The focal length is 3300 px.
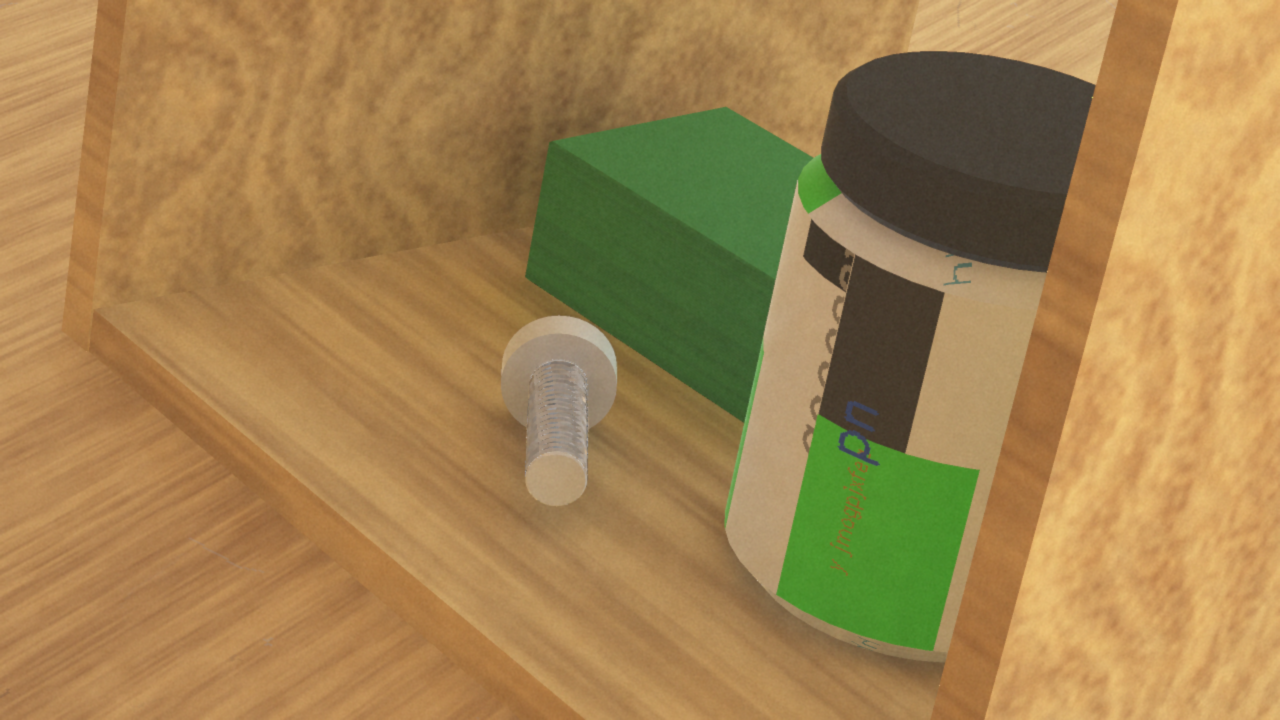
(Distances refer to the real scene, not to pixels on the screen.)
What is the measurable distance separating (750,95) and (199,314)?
157 mm

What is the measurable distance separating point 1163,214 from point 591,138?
260 mm

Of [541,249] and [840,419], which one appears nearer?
[840,419]

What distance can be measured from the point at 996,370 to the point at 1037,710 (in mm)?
86

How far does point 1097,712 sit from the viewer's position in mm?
511

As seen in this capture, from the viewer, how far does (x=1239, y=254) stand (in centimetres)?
47.7

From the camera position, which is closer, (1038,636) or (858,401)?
(1038,636)

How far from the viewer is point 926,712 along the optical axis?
1.927 ft

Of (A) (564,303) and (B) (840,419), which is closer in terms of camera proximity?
(B) (840,419)

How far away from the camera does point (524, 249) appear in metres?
0.73

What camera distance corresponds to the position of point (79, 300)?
66.9 cm

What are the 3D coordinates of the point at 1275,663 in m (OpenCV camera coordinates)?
(0.104, 0.050, 0.541)

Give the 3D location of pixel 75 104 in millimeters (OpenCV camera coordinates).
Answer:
(-133, -60, 777)

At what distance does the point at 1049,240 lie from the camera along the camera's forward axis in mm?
561

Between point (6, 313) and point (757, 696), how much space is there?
0.19 m

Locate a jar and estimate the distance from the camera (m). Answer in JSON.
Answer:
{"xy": [901, 340], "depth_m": 0.570}

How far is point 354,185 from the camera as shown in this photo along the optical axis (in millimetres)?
698

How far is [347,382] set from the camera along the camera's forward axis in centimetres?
65.8
